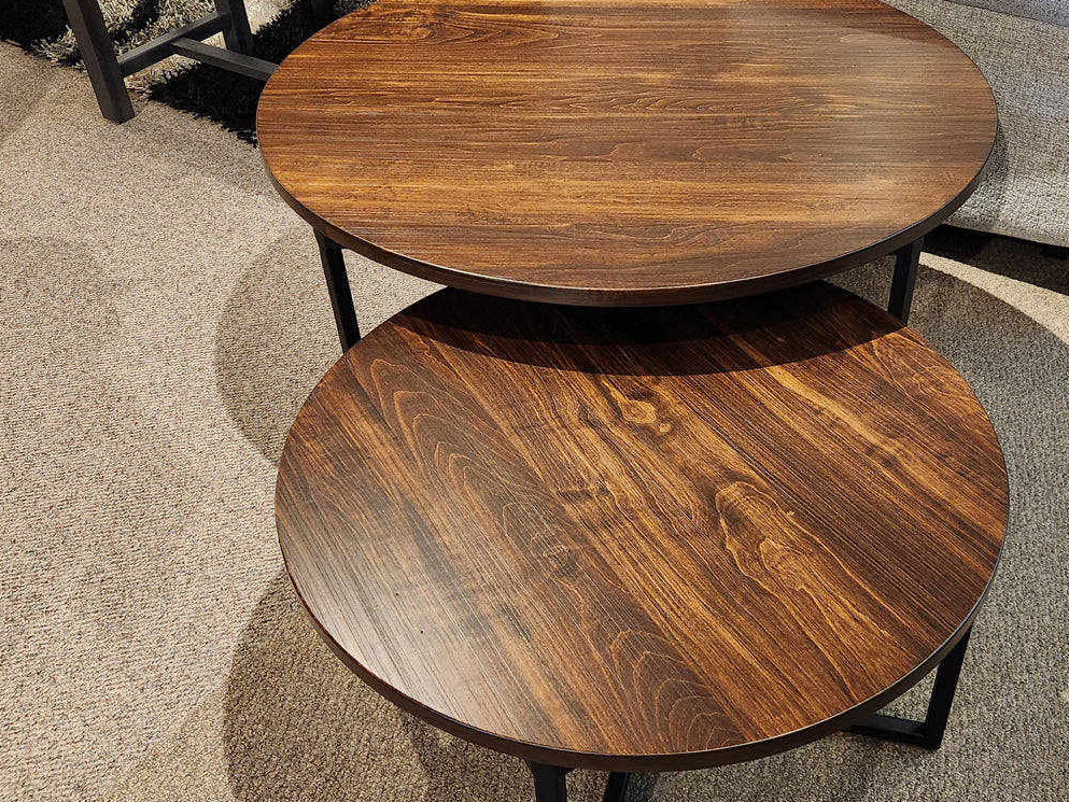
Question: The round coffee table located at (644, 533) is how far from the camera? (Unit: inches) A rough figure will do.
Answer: Roughly 53 in.

